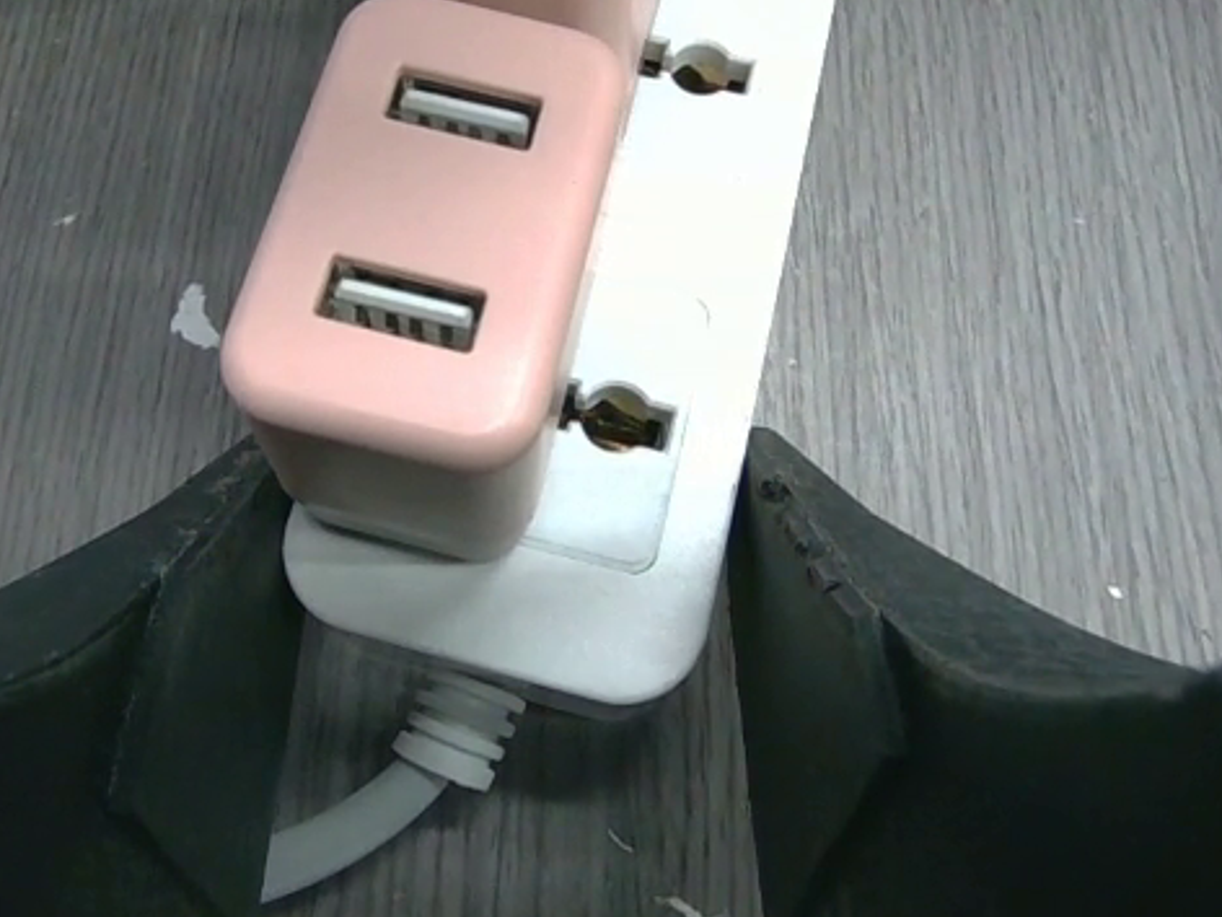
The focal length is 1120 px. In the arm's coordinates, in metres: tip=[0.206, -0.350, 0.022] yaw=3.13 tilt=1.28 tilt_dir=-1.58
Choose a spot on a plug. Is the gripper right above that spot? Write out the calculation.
Plug: at (412, 288)
Spot straight below the gripper: (511, 449)
Error right in the image ≈ -0.005 m
Error up in the image ≈ -0.006 m (measured in the arm's xy plane; from this camera angle, the point appears above the landing spot)
Image right, in the arm's axes = (cos(yaw), sin(yaw)) = (cos(3.13), sin(3.13)) = (-1.000, 0.012)
Image up, in the arm's axes = (-sin(yaw), cos(yaw)) = (-0.012, -1.000)
Move = error right × image right + error up × image up = -0.005 × (-1.000, 0.012) + (-0.006) × (-0.012, -1.000) = (0.005, 0.006) m
New position = tip + move = (0.206, -0.350) + (0.005, 0.006) = (0.211, -0.344) m
Length of the move = √(0.005² + 0.006²) = 0.008 m
Lined up (within 0.02 m)? 0.008 < 0.02, so yes
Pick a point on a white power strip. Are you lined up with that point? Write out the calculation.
White power strip: at (573, 620)
Spot straight below the gripper: (511, 449)
Error right in the image ≈ 0.008 m
Error up in the image ≈ -0.026 m
Image right, in the arm's axes = (cos(yaw), sin(yaw)) = (cos(3.13), sin(3.13)) = (-1.000, 0.012)
Image up, in the arm's axes = (-sin(yaw), cos(yaw)) = (-0.012, -1.000)
Move = error right × image right + error up × image up = 0.008 × (-1.000, 0.012) + (-0.026) × (-0.012, -1.000) = (-0.008, 0.026) m
New position = tip + move = (0.206, -0.350) + (-0.008, 0.026) = (0.198, -0.324) m
Length of the move = √((-0.008)² + 0.026²) = 0.027 m
Lined up (within 0.02 m)? 0.027 ≥ 0.02, so no
